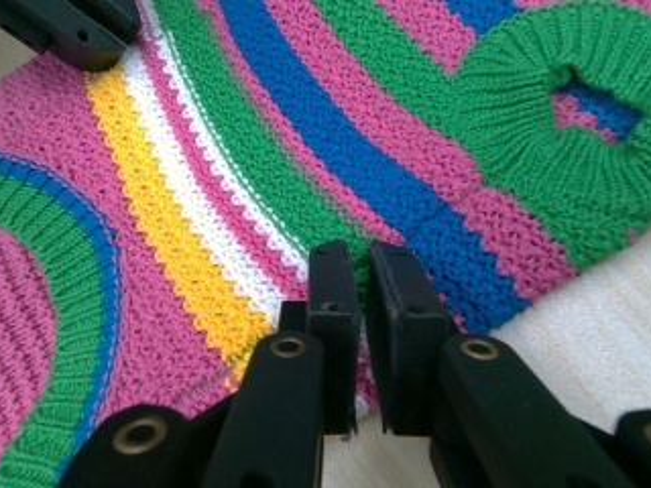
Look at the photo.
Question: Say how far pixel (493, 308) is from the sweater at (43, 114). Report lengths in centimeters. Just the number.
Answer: 15.2

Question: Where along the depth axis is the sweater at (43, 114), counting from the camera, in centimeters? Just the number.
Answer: 14.6

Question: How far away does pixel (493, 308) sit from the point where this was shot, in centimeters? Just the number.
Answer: 8.8

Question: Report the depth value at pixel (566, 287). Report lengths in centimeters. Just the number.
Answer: 10.8

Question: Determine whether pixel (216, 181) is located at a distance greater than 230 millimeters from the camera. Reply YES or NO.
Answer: NO

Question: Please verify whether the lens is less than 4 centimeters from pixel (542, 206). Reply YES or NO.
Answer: NO

